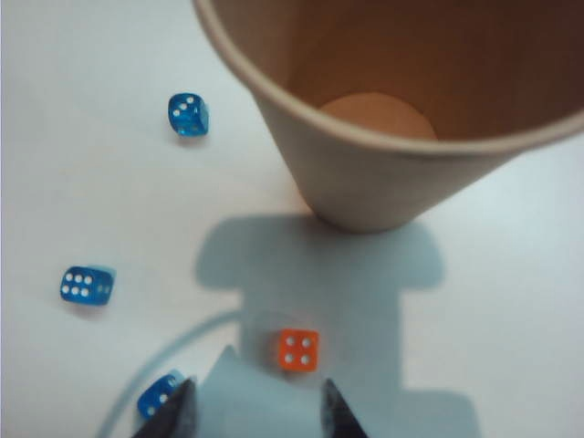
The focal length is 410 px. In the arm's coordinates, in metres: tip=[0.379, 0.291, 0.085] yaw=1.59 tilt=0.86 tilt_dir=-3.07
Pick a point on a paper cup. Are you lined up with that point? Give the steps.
Paper cup: pixel (383, 119)
Where the gripper would land, going straight down: (278, 371)
Gap right in the image: about 0.036 m
Gap up in the image: about 0.086 m
Image right, in the arm's axes = (cos(yaw), sin(yaw)) = (cos(1.59), sin(1.59)) = (-0.019, 1.000)
Image up, in the arm's axes = (-sin(yaw), cos(yaw)) = (-1.000, -0.019)
Move = gap right * image right + gap up * image up = 0.036 * (-0.019, 1.000) + 0.086 * (-1.000, -0.019) = (-0.087, 0.034) m
Goal = tip + move = (0.379, 0.291) + (-0.087, 0.034) = (0.292, 0.325) m
Length of the move = sqrt((-0.087)^2 + 0.034^2) = 0.093 m
Lined up (within 0.02 m)? 0.093 >= 0.02, so no
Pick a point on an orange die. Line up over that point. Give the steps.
Orange die: pixel (298, 349)
Where the gripper would land, going straight down: (278, 371)
Gap right in the image: about 0.007 m
Gap up in the image: about 0.007 m
Image right, in the arm's axes = (cos(yaw), sin(yaw)) = (cos(1.59), sin(1.59)) = (-0.019, 1.000)
Image up, in the arm's axes = (-sin(yaw), cos(yaw)) = (-1.000, -0.019)
Move = gap right * image right + gap up * image up = 0.007 * (-0.019, 1.000) + 0.007 * (-1.000, -0.019) = (-0.007, 0.007) m
Goal = tip + move = (0.379, 0.291) + (-0.007, 0.007) = (0.372, 0.298) m
Length of the move = sqrt((-0.007)^2 + 0.007^2) = 0.010 m
Already lined up (within 0.02 m)? 0.010 < 0.02, so yes
